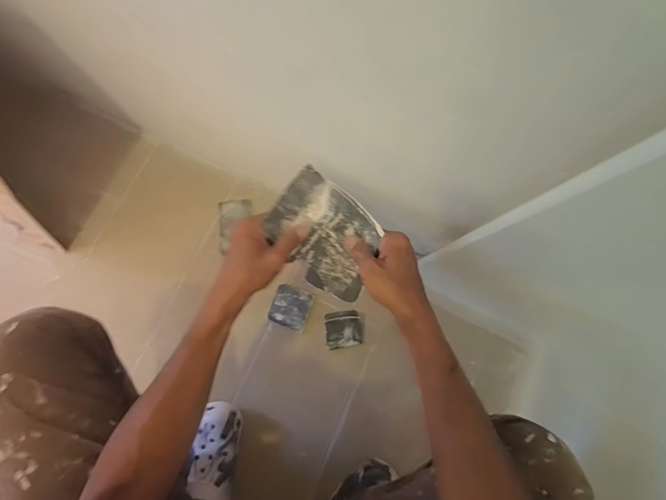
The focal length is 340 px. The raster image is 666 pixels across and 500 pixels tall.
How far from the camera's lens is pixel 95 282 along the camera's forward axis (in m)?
0.71

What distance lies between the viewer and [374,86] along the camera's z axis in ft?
2.29

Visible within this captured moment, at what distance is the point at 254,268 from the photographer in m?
0.39

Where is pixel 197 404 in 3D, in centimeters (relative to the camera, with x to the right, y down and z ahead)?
(-15.3, 17.4, 38.7)

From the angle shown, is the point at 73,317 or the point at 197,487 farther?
the point at 197,487

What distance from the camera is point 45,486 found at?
33.8 centimetres

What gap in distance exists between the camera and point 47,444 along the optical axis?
34.1 cm

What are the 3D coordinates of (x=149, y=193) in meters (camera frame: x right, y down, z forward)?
(-0.406, -0.127, 0.737)

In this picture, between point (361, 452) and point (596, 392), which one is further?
point (361, 452)

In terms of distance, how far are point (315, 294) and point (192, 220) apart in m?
0.31

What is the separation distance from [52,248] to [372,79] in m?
0.76

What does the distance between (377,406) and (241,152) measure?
59.1 cm

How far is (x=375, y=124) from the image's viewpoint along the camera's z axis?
0.73m

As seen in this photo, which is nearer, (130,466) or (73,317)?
(130,466)

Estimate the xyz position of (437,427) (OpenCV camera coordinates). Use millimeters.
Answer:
(101, 170, 336)

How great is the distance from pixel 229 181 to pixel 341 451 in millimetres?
582

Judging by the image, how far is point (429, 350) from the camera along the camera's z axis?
1.144ft

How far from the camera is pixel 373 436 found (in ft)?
2.10

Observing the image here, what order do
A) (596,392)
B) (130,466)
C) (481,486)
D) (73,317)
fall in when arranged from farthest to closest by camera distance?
(596,392)
(73,317)
(130,466)
(481,486)

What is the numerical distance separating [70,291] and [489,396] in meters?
0.87

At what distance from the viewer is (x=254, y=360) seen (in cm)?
67.5

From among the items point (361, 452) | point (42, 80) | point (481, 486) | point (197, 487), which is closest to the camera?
point (481, 486)

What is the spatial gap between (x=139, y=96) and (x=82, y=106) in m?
0.13
